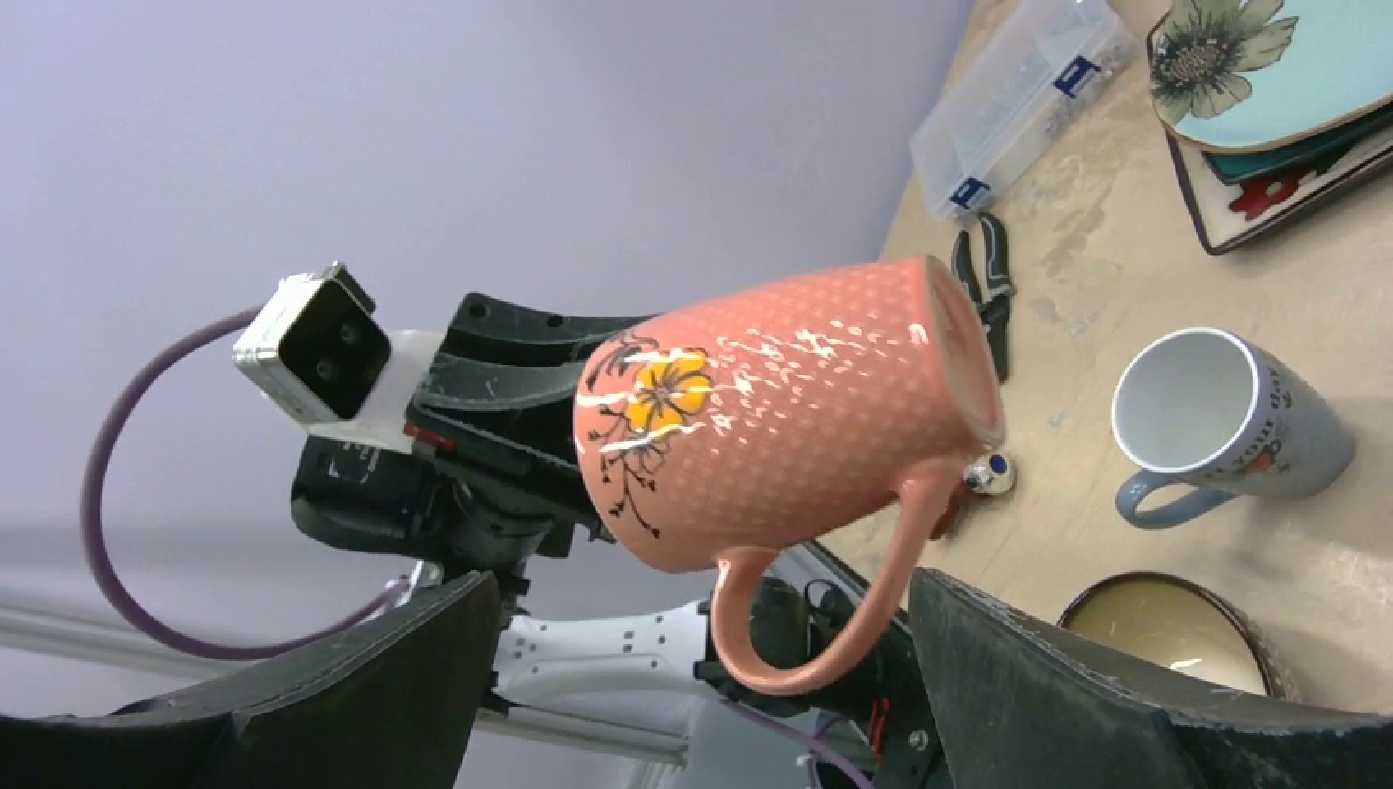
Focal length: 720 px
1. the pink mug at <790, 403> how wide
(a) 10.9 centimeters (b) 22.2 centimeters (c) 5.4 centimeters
(a)
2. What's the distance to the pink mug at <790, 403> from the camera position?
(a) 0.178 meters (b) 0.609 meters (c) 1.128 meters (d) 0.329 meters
(a)
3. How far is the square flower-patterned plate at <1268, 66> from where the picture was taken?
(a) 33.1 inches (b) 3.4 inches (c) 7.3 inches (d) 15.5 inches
(d)
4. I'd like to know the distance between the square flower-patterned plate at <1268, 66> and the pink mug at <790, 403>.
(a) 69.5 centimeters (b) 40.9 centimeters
(b)
